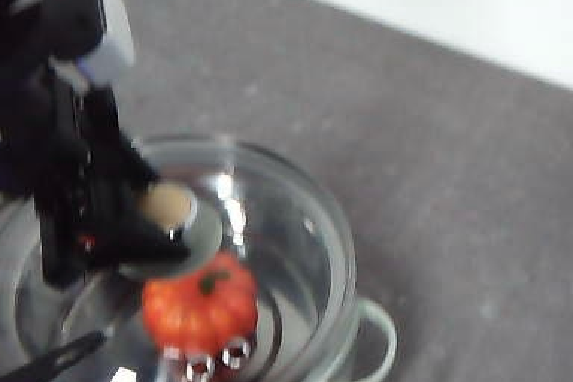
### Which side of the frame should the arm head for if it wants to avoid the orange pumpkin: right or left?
Right.

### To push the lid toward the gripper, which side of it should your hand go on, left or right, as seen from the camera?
Left.

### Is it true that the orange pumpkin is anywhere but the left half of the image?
No.

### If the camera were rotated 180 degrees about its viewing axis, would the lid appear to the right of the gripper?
Yes.

